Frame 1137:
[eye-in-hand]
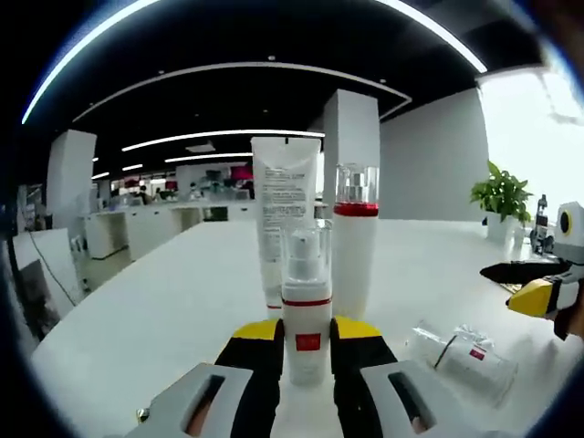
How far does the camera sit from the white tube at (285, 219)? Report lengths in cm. approximately 15.7 cm
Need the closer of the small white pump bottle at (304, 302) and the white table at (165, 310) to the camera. the small white pump bottle
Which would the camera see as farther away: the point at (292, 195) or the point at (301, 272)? the point at (292, 195)
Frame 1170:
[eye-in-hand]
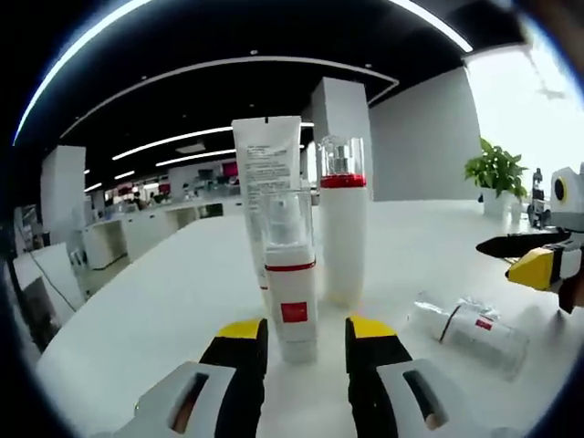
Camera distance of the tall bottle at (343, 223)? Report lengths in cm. approximately 16.7 cm
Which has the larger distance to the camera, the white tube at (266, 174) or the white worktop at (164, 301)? the white worktop
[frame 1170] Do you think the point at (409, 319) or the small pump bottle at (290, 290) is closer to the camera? the small pump bottle at (290, 290)
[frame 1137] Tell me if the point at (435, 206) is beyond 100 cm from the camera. yes
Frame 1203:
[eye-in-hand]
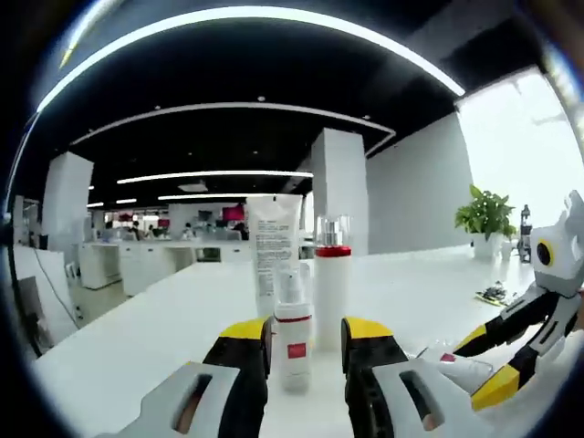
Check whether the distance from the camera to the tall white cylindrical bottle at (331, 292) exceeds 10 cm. yes
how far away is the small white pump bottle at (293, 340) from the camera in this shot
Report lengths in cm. approximately 13.3 cm
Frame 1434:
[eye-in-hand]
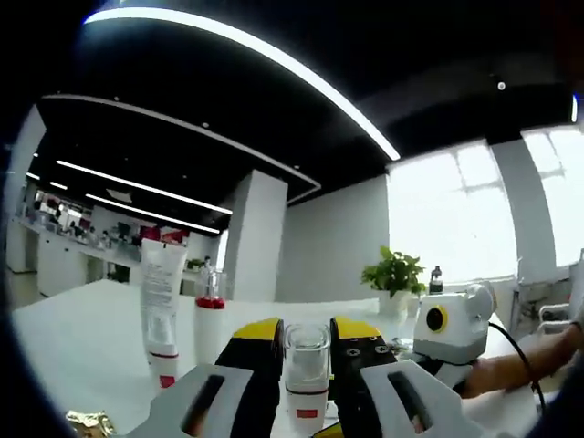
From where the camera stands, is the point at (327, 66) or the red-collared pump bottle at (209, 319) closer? the red-collared pump bottle at (209, 319)
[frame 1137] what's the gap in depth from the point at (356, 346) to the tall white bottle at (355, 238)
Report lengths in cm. approximately 9.6 cm
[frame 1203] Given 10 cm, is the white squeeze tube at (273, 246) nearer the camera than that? no
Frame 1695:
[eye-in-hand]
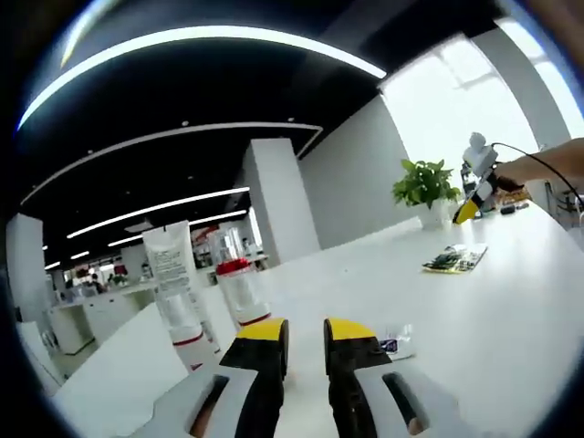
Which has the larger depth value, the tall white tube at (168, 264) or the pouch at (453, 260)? the pouch
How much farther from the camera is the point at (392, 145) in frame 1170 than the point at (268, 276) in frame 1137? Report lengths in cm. 286.9 cm
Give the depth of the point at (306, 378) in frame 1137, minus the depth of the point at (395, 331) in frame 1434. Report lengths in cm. -42.0 cm
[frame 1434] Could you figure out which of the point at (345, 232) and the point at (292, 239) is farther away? the point at (292, 239)
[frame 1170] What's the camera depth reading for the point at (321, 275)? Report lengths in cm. approximately 25.8 cm
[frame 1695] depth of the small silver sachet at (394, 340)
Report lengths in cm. approximately 17.0 cm
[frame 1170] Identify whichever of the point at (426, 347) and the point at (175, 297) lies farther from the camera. the point at (175, 297)
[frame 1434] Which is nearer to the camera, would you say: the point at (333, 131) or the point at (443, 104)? the point at (443, 104)
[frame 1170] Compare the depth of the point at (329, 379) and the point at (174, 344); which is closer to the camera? the point at (329, 379)
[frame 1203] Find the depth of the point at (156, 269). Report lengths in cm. approximately 181.5 cm
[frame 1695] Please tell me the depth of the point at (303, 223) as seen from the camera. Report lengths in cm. approximately 298.6 cm
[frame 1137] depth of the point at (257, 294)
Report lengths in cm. approximately 25.7 cm
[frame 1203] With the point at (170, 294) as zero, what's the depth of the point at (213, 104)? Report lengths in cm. approximately 165.8 cm
